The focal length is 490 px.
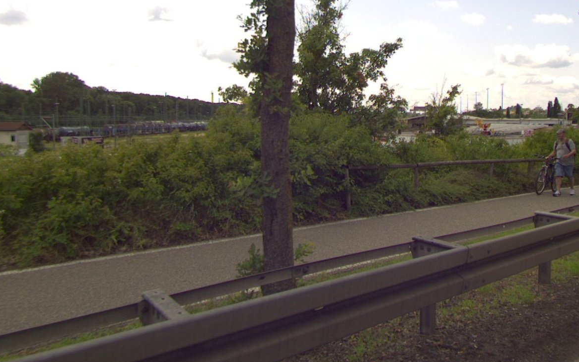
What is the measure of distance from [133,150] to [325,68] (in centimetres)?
571

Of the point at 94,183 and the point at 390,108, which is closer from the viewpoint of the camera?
the point at 94,183

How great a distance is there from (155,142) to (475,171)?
24.9 ft

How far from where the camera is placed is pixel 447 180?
1075 centimetres

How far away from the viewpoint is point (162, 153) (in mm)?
7300

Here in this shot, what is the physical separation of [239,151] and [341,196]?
6.71 feet

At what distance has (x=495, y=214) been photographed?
8.92 metres

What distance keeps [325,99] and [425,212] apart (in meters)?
3.66

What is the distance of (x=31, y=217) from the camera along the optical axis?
5.69 m

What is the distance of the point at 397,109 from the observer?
464 inches

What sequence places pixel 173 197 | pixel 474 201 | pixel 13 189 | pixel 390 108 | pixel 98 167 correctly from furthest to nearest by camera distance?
1. pixel 390 108
2. pixel 474 201
3. pixel 173 197
4. pixel 98 167
5. pixel 13 189

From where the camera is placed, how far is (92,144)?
289 inches

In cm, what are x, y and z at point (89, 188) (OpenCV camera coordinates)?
(-237, 9, 598)

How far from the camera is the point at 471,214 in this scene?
349 inches

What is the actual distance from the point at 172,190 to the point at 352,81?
6.91 meters

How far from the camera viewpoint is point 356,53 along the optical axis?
1057cm

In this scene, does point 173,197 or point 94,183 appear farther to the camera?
point 173,197

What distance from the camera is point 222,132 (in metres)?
7.83

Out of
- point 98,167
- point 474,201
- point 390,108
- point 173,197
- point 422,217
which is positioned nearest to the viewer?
point 98,167

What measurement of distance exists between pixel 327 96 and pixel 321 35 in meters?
1.49

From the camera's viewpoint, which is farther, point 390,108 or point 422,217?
point 390,108

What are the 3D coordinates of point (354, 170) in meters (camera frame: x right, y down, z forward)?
(1.21, -0.19, 9.04)

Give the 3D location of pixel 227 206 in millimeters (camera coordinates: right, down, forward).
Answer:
(-851, 330, 6870)
